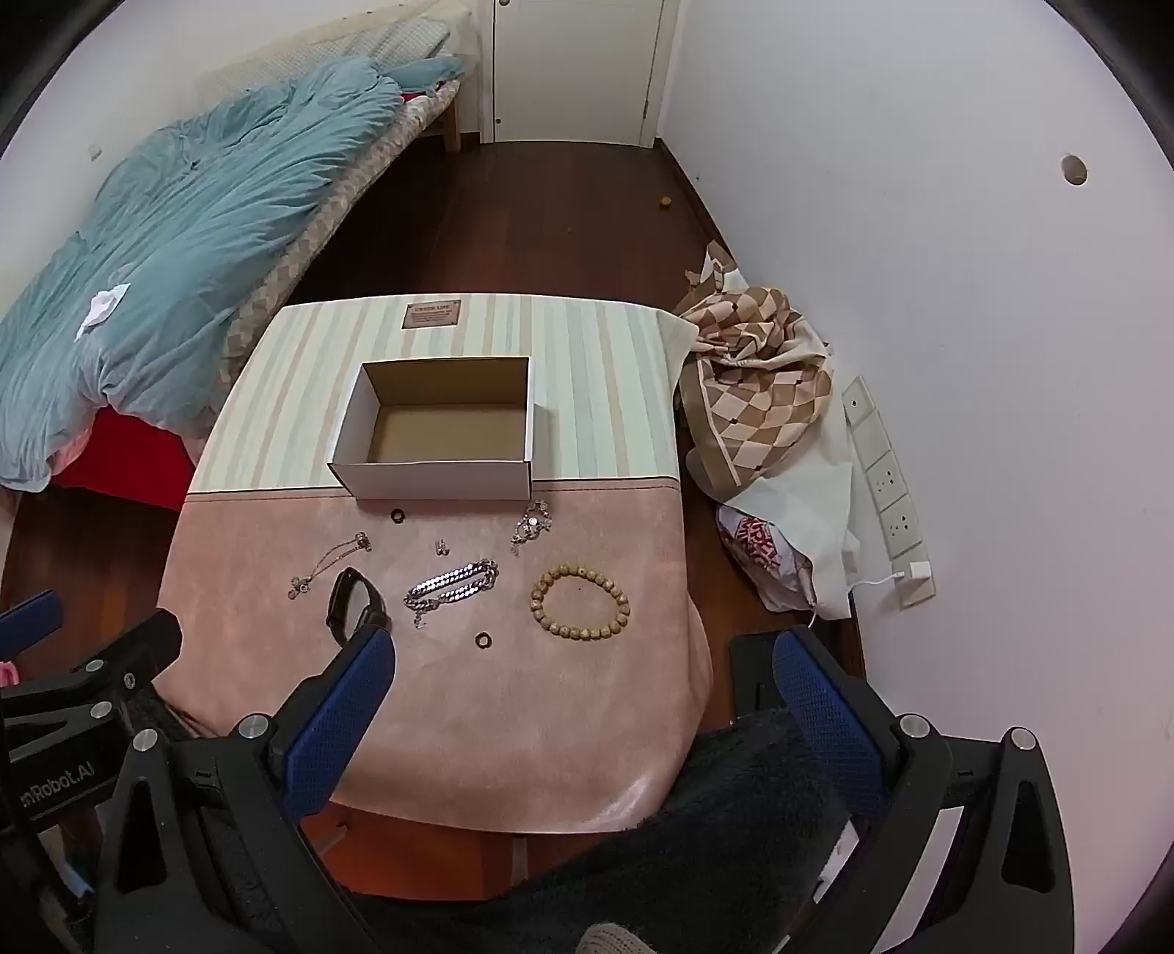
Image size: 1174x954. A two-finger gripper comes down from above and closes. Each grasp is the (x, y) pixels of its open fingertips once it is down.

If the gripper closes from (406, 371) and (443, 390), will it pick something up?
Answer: No

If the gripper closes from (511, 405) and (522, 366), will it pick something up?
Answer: No

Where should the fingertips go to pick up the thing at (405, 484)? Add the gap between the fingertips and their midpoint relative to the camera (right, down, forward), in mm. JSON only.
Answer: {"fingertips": [[422, 503], [437, 458]], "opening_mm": 47, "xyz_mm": [-137, -17, 388]}

